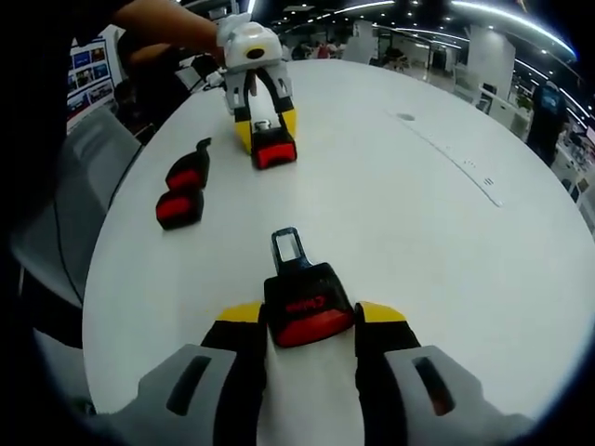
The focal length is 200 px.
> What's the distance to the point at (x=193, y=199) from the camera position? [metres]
0.175 metres
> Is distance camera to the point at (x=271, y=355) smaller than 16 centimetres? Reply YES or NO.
YES
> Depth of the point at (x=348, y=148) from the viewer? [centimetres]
24.8 centimetres
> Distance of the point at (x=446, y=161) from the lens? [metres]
0.224 metres
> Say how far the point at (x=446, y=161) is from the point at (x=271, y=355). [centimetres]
31.4 centimetres
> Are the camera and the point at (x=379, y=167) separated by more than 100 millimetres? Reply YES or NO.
YES
